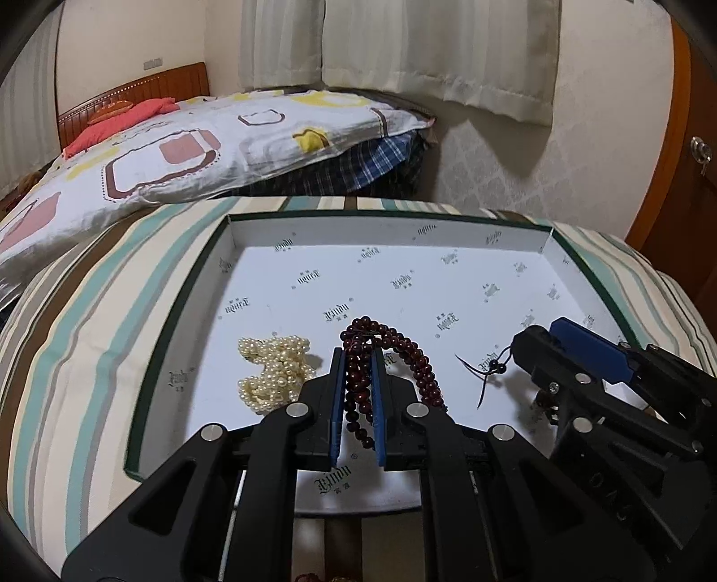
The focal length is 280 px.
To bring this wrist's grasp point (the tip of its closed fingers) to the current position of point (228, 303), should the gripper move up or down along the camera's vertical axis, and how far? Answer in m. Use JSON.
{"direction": "up", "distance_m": 0.024}

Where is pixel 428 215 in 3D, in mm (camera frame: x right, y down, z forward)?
(62, -66, 236)

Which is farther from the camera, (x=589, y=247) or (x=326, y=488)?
(x=589, y=247)

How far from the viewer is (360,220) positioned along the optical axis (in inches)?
9.13

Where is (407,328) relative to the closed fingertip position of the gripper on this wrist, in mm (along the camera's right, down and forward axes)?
(33, -8, 52)

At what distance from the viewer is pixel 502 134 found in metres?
0.647

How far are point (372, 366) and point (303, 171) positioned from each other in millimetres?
591

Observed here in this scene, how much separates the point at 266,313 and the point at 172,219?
0.233 meters

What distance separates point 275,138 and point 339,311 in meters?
0.515

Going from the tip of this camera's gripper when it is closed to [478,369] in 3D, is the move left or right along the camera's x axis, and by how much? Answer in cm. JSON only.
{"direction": "right", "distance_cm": 7.7}

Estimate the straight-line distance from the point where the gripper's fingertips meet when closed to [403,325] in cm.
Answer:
6.2

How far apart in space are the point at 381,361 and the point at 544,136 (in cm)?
82.4

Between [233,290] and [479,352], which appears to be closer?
[479,352]

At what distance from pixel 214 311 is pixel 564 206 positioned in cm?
88.3

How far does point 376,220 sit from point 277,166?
0.391m

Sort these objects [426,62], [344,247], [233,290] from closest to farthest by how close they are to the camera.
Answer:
[233,290] → [344,247] → [426,62]

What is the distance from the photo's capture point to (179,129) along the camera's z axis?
50.2 centimetres

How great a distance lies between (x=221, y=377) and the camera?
145 millimetres

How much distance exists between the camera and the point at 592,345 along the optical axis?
10.1 centimetres

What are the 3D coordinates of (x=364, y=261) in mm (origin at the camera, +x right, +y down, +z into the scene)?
(5, -23, 231)

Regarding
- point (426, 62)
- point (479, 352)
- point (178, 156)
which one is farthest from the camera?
point (426, 62)

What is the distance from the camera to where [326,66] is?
0.853m

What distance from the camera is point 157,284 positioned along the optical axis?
0.199 m

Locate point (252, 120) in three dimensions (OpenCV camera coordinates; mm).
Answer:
(-265, -420, 557)

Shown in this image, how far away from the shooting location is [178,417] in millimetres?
119

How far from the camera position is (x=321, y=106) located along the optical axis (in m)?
0.665
